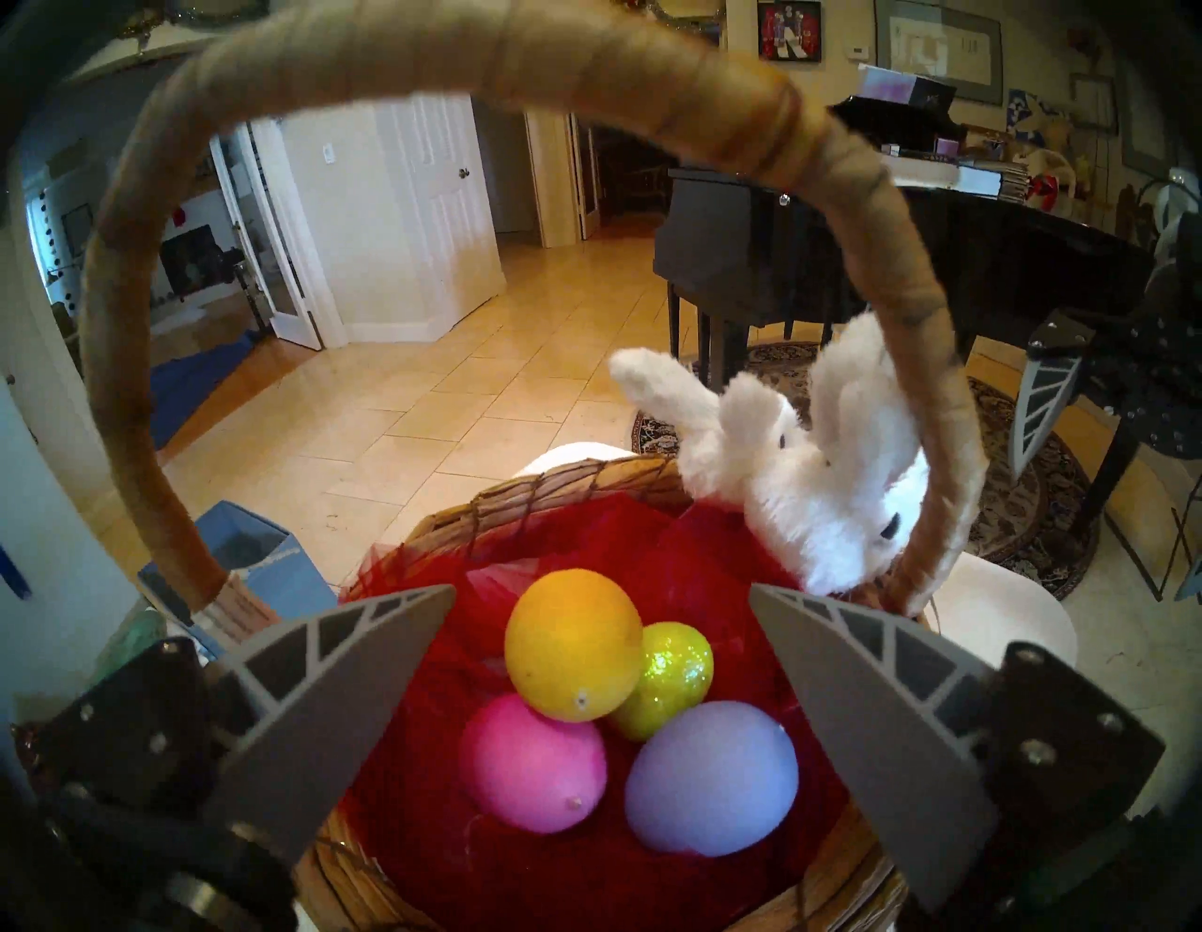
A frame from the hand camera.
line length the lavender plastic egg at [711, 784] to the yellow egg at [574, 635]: 46 millimetres
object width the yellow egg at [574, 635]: 36 millimetres
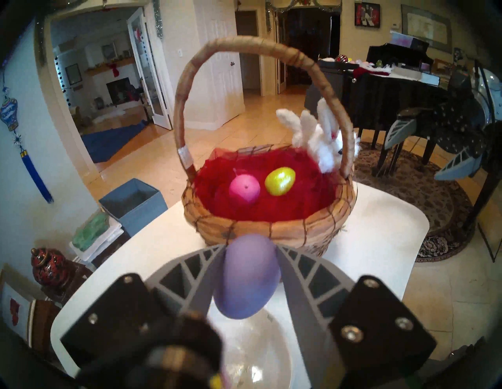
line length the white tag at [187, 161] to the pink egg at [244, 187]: 92 millimetres
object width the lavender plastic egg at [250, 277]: 37 millimetres
